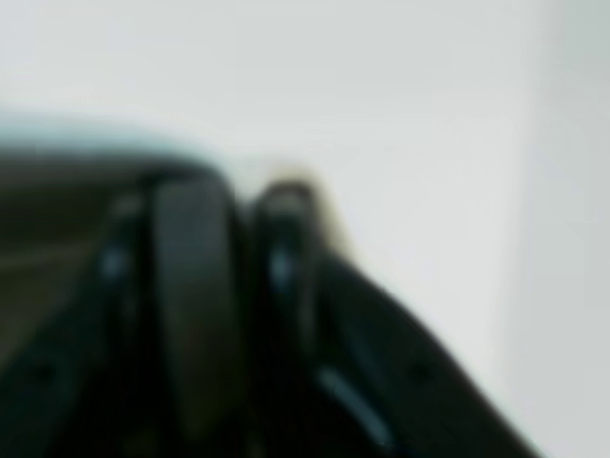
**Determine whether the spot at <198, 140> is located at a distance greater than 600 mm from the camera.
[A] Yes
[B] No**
[B] No

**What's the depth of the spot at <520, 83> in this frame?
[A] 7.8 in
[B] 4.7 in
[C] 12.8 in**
[C] 12.8 in

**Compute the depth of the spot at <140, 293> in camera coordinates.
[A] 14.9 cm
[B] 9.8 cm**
[B] 9.8 cm

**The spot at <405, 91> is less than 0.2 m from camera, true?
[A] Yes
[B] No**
[B] No

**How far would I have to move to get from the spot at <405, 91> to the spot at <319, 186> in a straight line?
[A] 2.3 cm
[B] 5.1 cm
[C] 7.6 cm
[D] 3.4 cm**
[B] 5.1 cm

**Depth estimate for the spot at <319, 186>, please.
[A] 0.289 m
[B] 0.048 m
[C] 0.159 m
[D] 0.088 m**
[A] 0.289 m

